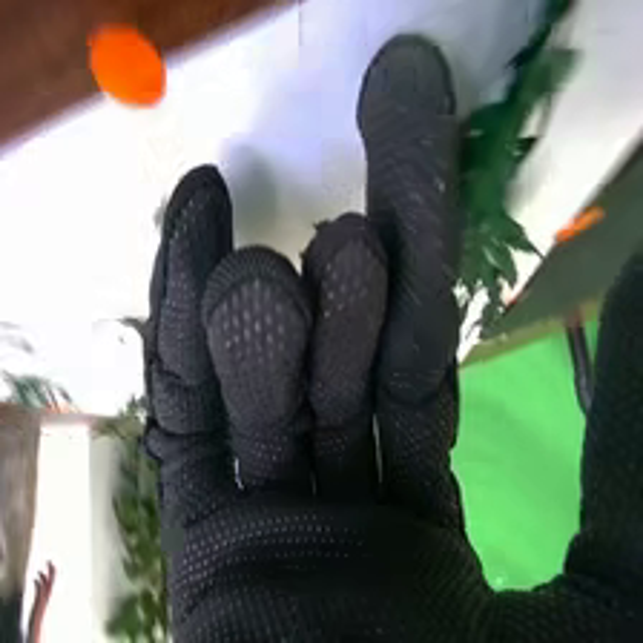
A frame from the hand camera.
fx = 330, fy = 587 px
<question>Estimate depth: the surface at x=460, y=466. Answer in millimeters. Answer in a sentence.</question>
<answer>The camera sees the surface at x=460, y=466 at a depth of 1237 millimeters.</answer>
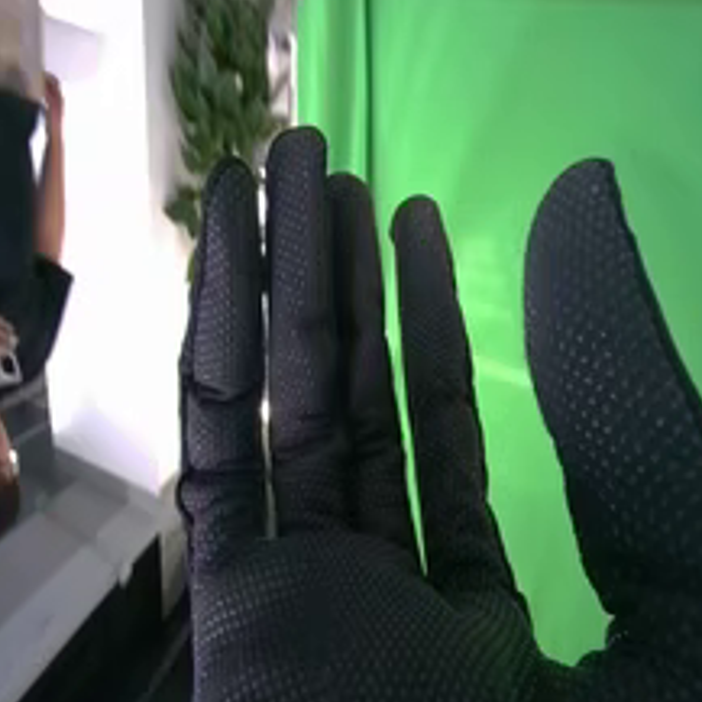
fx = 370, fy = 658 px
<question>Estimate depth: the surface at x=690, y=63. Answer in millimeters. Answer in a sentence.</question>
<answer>The camera sees the surface at x=690, y=63 at a depth of 926 millimeters.</answer>
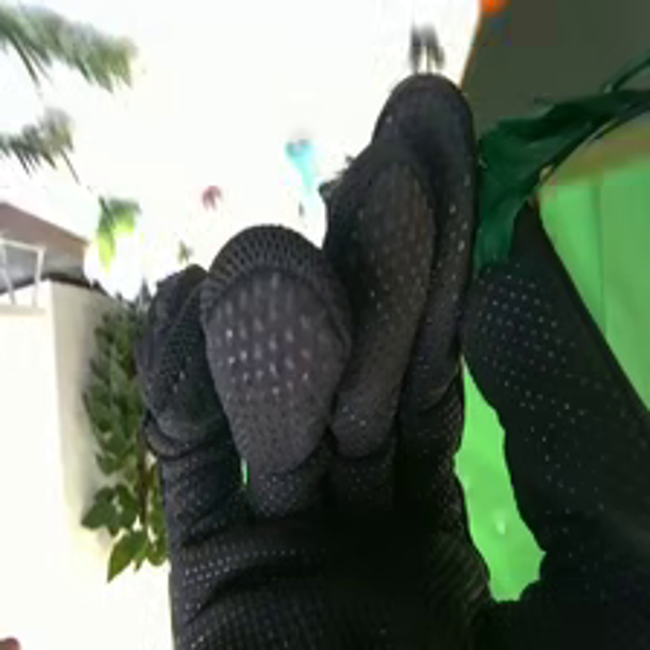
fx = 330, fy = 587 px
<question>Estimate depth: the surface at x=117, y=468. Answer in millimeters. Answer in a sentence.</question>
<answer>The camera sees the surface at x=117, y=468 at a depth of 2673 millimeters.</answer>
